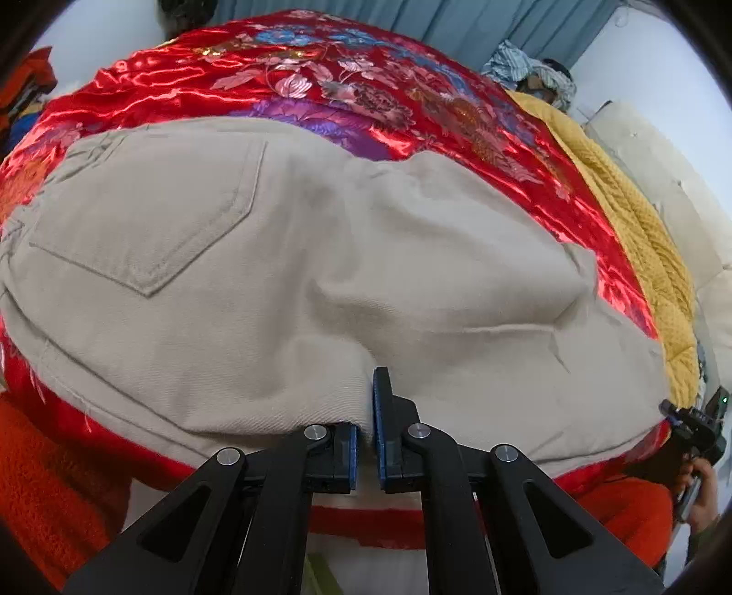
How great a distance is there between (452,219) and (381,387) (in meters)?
0.133

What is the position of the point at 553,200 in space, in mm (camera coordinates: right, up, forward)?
(341, 181, 397)

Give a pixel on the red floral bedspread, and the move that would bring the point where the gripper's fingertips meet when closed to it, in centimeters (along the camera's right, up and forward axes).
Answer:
(411,105), offset (7.3, 33.2, 21.6)

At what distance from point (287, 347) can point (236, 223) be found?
75 mm

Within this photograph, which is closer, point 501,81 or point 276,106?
point 276,106

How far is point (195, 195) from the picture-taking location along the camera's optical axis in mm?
138

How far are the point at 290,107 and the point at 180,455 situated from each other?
311mm

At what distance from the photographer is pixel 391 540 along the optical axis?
10.5 centimetres

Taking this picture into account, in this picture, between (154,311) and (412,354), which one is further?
(412,354)

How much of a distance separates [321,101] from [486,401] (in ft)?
1.096

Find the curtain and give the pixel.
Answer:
(449,23)

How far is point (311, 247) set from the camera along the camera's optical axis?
0.153 meters

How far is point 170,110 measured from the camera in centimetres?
19.1

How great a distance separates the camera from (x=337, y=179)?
0.616 ft

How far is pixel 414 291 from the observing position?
0.481 ft

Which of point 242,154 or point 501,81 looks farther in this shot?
point 501,81

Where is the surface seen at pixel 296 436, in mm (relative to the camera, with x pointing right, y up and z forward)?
(-20, -40, 76)

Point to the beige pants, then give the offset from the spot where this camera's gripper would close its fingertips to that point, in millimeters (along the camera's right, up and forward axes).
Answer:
[282, 257], offset (-42, 58, 12)

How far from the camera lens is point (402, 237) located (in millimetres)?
168

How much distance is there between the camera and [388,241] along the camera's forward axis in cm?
16.6
